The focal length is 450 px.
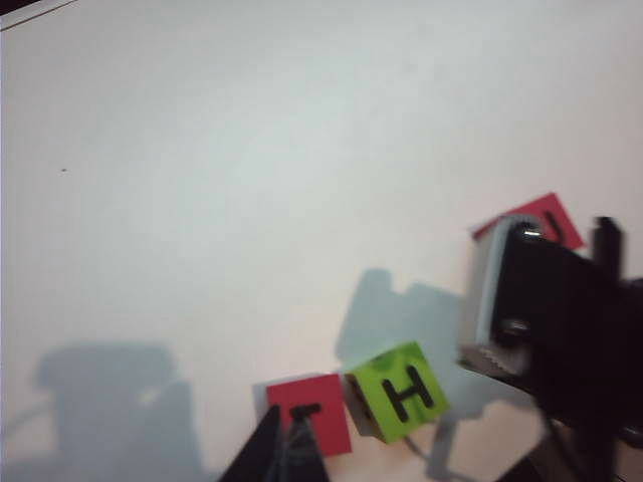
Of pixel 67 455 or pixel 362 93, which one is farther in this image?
pixel 362 93

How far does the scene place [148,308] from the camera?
0.354 meters

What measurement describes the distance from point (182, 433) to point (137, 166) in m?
0.215

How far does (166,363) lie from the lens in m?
0.344

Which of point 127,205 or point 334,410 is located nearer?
point 334,410

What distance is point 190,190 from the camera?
0.382 metres

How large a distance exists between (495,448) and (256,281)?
8.86 inches

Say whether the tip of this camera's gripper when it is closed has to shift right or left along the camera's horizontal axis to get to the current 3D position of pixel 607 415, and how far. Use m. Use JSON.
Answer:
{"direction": "right", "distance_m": 0.140}

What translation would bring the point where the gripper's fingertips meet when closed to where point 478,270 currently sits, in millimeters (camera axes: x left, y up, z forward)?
(-77, 25, 112)

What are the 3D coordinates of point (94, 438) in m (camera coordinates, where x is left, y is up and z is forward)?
(0.168, -0.140, 0.327)

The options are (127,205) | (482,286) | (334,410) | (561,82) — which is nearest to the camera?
(482,286)

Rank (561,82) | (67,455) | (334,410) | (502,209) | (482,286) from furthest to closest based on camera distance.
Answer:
(561,82) → (502,209) → (67,455) → (334,410) → (482,286)

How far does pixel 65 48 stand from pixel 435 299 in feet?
1.276

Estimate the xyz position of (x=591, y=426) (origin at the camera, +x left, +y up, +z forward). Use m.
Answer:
(-0.125, -0.088, 0.218)

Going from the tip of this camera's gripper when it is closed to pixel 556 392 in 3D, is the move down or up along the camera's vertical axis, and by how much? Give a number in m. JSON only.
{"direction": "down", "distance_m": 0.035}

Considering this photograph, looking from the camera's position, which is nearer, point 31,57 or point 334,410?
point 334,410

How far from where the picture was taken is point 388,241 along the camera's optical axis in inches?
15.22

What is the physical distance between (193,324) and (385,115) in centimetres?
24.7

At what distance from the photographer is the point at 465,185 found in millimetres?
407

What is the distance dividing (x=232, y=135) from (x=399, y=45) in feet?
0.601

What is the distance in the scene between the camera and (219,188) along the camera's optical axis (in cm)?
38.5

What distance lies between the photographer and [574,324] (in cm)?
20.6

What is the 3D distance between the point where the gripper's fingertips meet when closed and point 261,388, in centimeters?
26.4

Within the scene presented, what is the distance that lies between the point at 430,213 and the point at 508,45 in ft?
0.647

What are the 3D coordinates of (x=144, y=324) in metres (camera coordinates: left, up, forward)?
(0.142, -0.063, 0.350)

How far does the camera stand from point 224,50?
1.373 feet

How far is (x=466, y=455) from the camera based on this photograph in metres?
0.347
